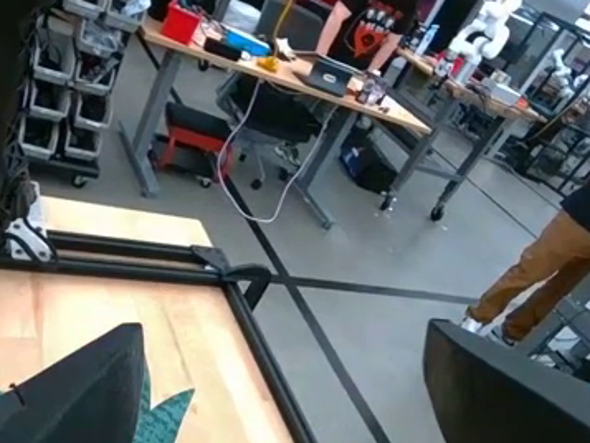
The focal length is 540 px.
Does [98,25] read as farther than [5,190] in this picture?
Yes

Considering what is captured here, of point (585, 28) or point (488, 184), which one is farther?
point (488, 184)

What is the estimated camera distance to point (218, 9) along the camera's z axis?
274.4 centimetres

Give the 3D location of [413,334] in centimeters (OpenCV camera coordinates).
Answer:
(60.8, 59.2, 285.3)

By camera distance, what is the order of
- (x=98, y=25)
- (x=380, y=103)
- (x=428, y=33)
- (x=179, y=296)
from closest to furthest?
(x=179, y=296) < (x=98, y=25) < (x=380, y=103) < (x=428, y=33)

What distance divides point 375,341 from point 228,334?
1.962 m

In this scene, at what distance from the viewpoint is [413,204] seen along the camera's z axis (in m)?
4.584

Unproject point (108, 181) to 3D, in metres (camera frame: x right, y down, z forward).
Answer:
(-0.969, -0.210, 2.701)

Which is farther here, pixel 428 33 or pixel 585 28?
pixel 585 28

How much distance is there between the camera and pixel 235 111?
321.2 cm

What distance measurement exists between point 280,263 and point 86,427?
2.734 metres

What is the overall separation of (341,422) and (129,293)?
4.980 feet

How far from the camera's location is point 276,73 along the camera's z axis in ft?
8.830

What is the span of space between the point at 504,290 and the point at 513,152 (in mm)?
2977

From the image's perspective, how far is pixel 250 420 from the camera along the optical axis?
0.665 metres

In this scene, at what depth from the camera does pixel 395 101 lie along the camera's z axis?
12.142 feet

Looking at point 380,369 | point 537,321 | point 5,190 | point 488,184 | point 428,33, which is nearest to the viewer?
point 5,190

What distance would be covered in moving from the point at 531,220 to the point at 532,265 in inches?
106.83

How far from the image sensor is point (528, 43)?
16.873ft

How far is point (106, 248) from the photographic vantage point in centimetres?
78.5

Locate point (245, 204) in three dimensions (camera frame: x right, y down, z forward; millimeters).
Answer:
(-302, -101, 3189)

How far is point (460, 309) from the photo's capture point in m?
3.334

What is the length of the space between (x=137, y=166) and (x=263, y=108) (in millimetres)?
823
